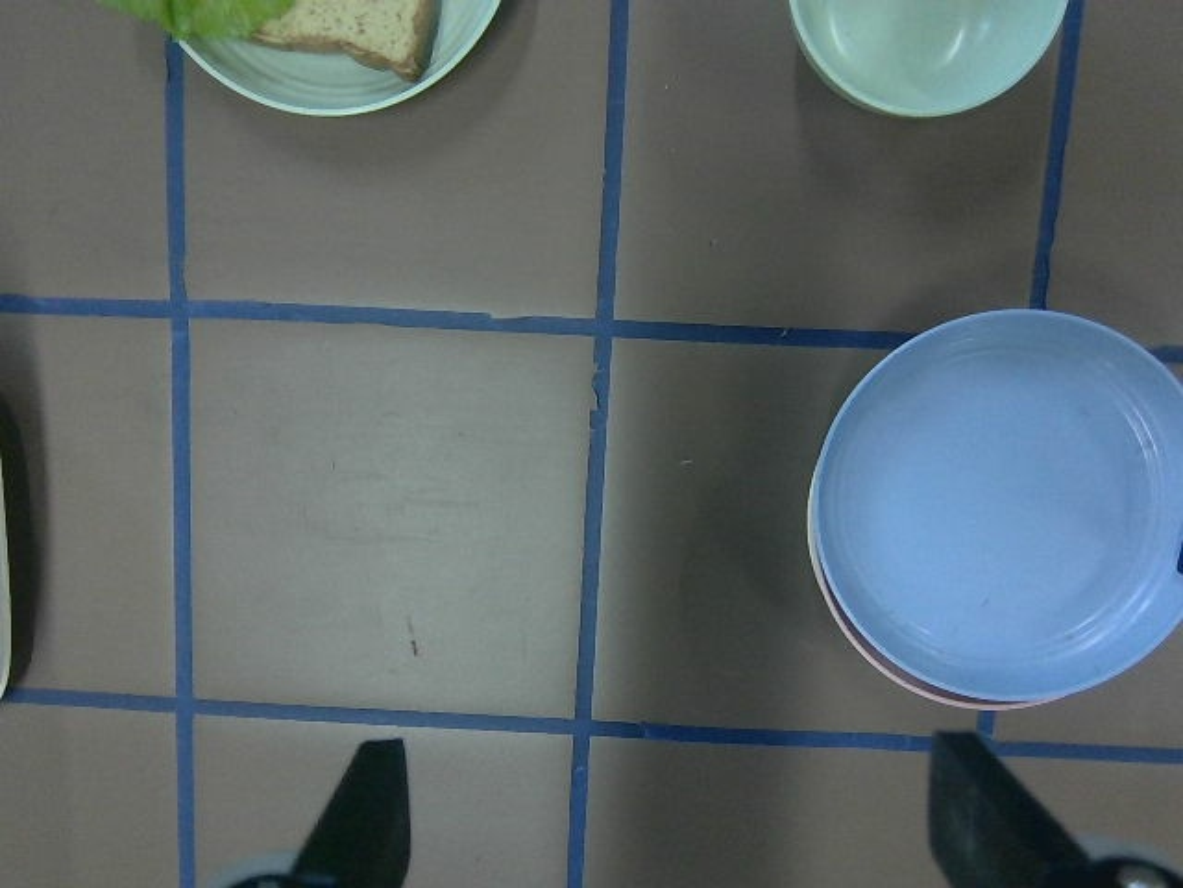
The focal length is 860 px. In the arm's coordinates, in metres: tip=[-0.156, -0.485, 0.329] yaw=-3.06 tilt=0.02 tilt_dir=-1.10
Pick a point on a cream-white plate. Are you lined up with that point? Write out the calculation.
Cream-white plate: pixel (322, 84)
Going straight down, the gripper lands at: (627, 490)
Gap right in the picture ≈ -0.161 m
Gap up in the picture ≈ 0.227 m
Picture right, in the arm's axes = (cos(yaw), sin(yaw)) = (cos(-3.06), sin(-3.06)) = (-0.997, -0.082)
Picture up, in the arm's axes = (-sin(yaw), cos(yaw)) = (0.082, -0.997)
Move = gap right * picture right + gap up * picture up = -0.161 * (-0.997, -0.082) + 0.227 * (0.082, -0.997) = (0.179, -0.213) m
New position = tip + move = (-0.156, -0.485) + (0.179, -0.213) = (0.023, -0.698) m
Length of the move = sqrt(0.179^2 + (-0.213)^2) = 0.278 m
Lined up (within 0.02 m)? 0.278 >= 0.02, so no
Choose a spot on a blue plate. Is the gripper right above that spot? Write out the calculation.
Blue plate: pixel (1000, 489)
Going straight down, the gripper lands at: (627, 490)
Gap right in the picture ≈ 0.213 m
Gap up in the picture ≈ -0.001 m
Picture right, in the arm's axes = (cos(yaw), sin(yaw)) = (cos(-3.06), sin(-3.06)) = (-0.997, -0.082)
Picture up, in the arm's axes = (-sin(yaw), cos(yaw)) = (0.082, -0.997)
Move = gap right * picture right + gap up * picture up = 0.213 * (-0.997, -0.082) + (-0.001) * (0.082, -0.997) = (-0.212, -0.016) m
New position = tip + move = (-0.156, -0.485) + (-0.212, -0.016) = (-0.368, -0.501) m
Length of the move = sqrt((-0.212)^2 + (-0.016)^2) = 0.213 m
Lined up (within 0.02 m)? 0.213 >= 0.02, so no
